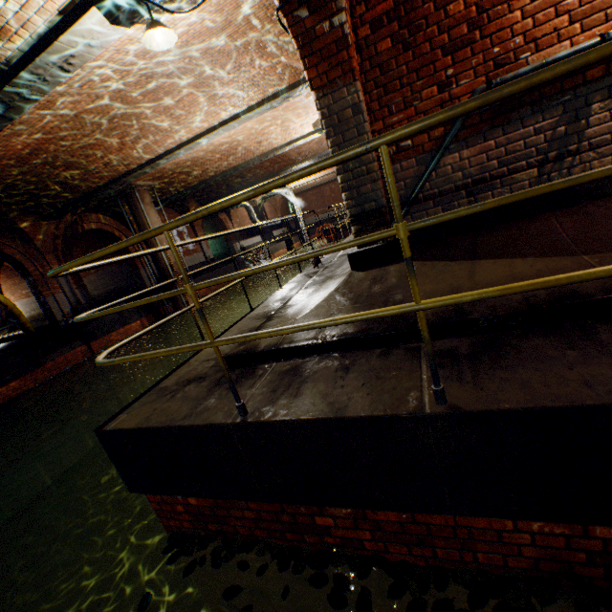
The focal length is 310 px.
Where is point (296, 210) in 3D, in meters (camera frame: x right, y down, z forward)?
(-0.87, -9.08, 29.19)

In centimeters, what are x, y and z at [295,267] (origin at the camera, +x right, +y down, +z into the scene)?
(-113, -399, 3152)

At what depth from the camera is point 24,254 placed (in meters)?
12.5

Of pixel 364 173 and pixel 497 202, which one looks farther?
pixel 364 173

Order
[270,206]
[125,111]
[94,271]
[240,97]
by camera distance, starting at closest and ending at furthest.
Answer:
[125,111], [240,97], [94,271], [270,206]

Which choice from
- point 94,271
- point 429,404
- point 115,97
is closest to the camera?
point 429,404

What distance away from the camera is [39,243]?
41.3 ft

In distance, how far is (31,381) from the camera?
33.1 ft

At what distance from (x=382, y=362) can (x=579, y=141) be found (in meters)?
2.74

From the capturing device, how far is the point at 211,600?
317 centimetres

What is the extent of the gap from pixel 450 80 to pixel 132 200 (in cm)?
1372

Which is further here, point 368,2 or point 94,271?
point 94,271

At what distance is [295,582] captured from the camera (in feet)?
8.46

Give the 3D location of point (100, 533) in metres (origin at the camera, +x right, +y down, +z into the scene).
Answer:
(-5.76, 6.37, 8.59)

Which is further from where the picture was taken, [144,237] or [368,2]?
[368,2]

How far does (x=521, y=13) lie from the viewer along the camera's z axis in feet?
8.46

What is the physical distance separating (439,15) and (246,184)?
18.2 meters

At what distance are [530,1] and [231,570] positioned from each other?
18.4ft

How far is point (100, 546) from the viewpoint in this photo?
8.25m

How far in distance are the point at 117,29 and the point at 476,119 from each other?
484 cm

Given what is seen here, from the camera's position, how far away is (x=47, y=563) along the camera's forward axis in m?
7.99

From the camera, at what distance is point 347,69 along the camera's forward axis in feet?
9.57

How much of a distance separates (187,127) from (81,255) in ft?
49.1
